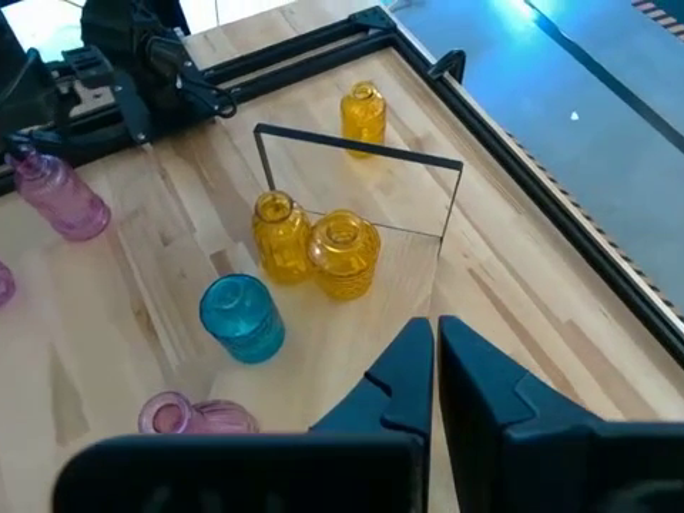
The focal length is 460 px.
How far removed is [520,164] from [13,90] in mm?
569

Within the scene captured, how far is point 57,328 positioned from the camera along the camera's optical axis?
55.9 cm

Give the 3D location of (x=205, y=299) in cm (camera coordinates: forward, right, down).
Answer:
(41.5, -11.7, 3.8)

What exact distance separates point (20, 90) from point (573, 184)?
1672 mm

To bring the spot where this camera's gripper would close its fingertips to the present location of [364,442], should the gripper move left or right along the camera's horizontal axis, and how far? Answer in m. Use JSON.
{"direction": "left", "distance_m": 0.020}

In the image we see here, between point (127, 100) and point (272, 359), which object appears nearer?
point (272, 359)

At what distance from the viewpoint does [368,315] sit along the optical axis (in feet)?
1.638

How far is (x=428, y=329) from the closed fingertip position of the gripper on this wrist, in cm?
1.4

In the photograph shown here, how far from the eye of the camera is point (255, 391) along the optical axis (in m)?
0.469

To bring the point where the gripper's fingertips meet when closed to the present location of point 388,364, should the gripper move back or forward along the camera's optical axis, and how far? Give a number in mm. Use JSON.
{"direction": "back", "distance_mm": 30}

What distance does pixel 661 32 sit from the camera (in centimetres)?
201.4

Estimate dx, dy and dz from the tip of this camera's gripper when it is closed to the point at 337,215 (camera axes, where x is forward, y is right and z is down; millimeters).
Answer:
(334, -25, -57)

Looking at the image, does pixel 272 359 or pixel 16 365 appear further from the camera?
pixel 16 365

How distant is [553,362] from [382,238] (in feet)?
0.796

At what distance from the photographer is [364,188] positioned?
632 millimetres

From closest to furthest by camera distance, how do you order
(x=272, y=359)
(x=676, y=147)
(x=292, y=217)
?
(x=292, y=217) → (x=272, y=359) → (x=676, y=147)

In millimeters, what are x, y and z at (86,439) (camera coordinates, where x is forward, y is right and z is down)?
(499, -261, 188)

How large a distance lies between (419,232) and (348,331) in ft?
0.480

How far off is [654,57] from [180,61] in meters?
2.192

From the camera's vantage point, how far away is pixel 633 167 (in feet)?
5.475

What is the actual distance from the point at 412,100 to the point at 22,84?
1.589 ft

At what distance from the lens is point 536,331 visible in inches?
20.62

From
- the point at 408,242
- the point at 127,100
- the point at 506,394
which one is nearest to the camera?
the point at 506,394

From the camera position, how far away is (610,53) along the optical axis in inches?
77.36

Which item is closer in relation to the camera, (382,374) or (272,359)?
(382,374)

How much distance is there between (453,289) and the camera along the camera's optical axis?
554mm

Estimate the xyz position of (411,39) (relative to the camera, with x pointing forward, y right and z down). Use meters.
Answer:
(0.746, 0.114, -0.356)
